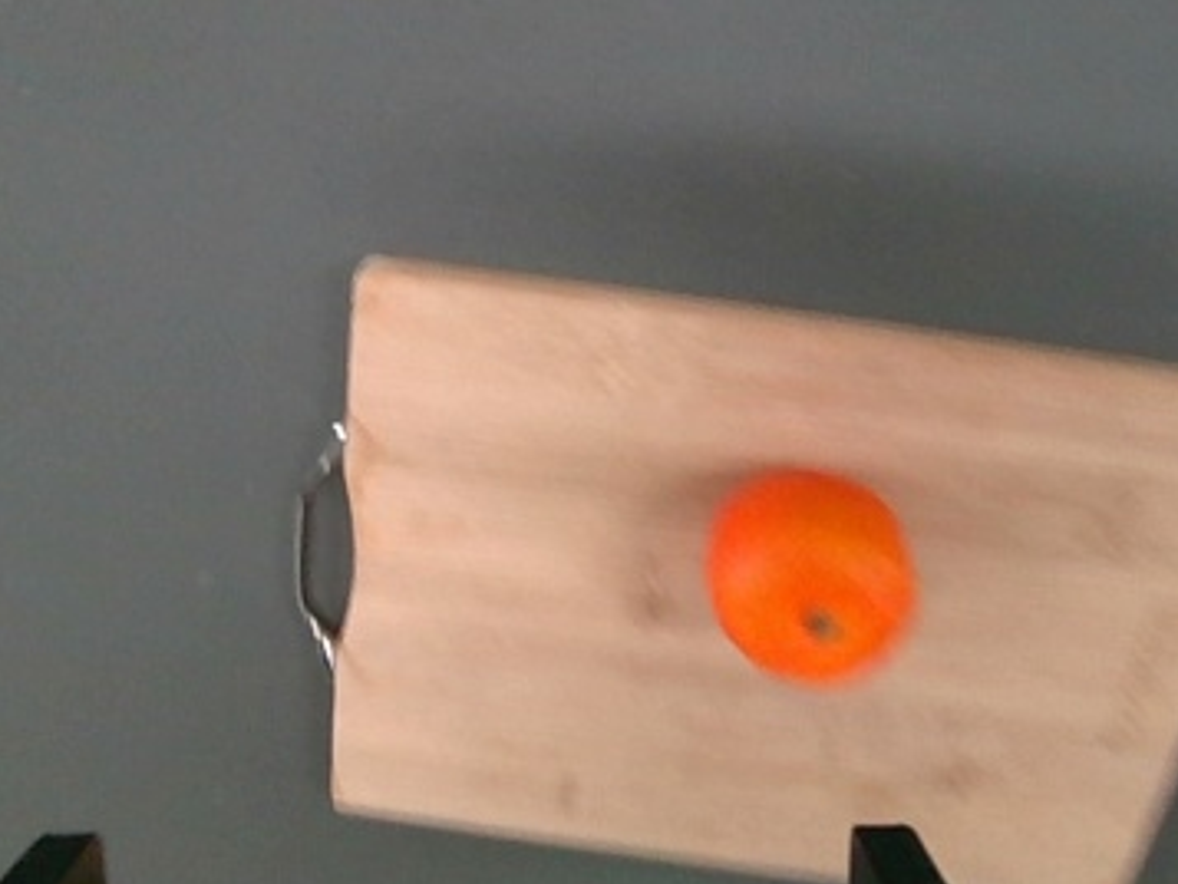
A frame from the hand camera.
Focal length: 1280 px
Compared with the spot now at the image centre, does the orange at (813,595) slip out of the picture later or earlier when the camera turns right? later
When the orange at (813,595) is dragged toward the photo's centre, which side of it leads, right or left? left
